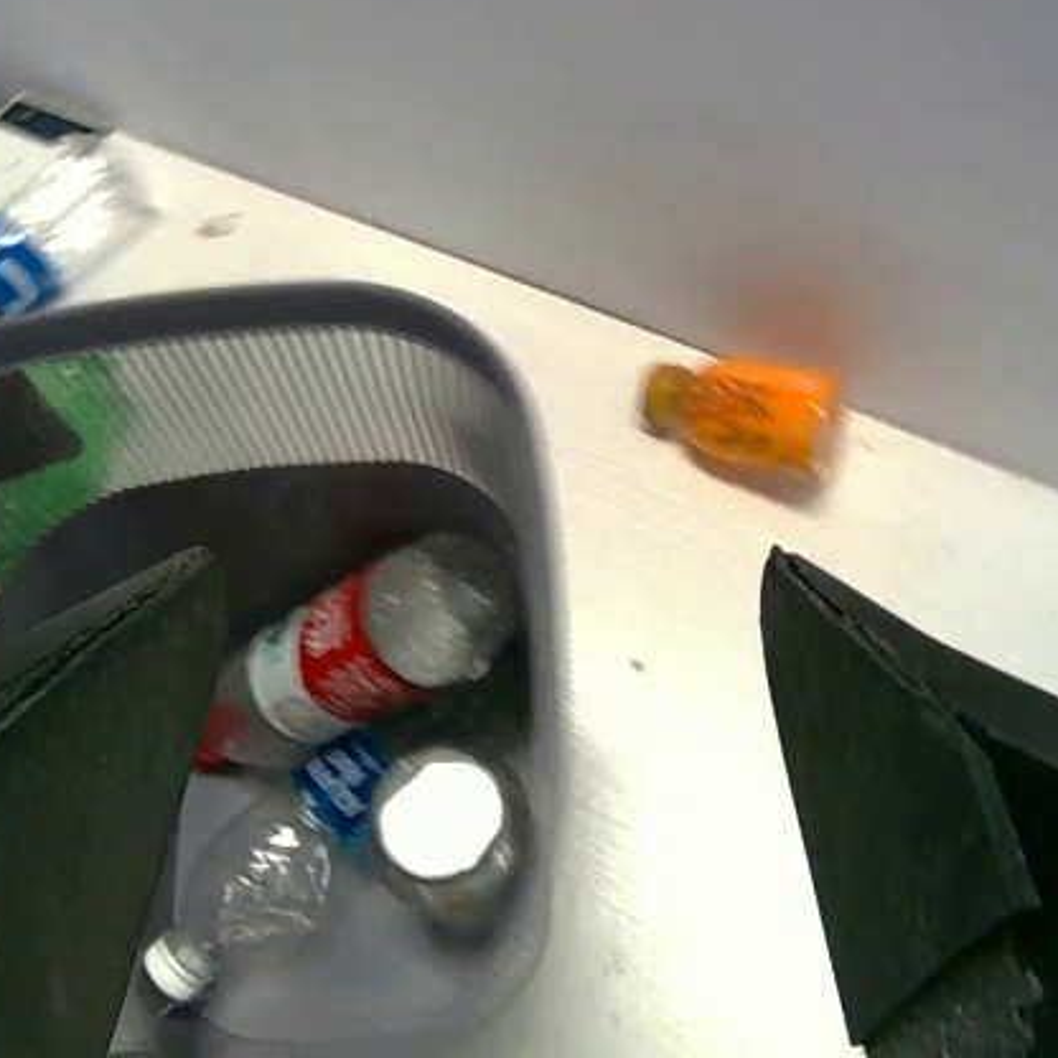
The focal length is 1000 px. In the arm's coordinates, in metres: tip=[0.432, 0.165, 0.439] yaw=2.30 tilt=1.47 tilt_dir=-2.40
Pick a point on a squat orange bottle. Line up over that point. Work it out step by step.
Squat orange bottle: pixel (746, 413)
Going straight down, the gripper lands at: (542, 797)
Error right in the image ≈ 0.104 m
Error up in the image ≈ 0.274 m
Image right, in the arm's axes = (cos(yaw), sin(yaw)) = (cos(2.30), sin(2.30)) = (-0.666, 0.746)
Image up, in the arm's axes = (-sin(yaw), cos(yaw)) = (-0.746, -0.666)
Move = error right × image right + error up × image up = 0.104 × (-0.666, 0.746) + 0.274 × (-0.746, -0.666) = (-0.274, -0.105) m
Goal = tip + move = (0.432, 0.165) + (-0.274, -0.105) = (0.158, 0.060) m
Distance to move = √((-0.274)² + (-0.105)²) = 0.293 m
Lined up before the move (within 0.02 m)? 0.293 ≥ 0.02, so no
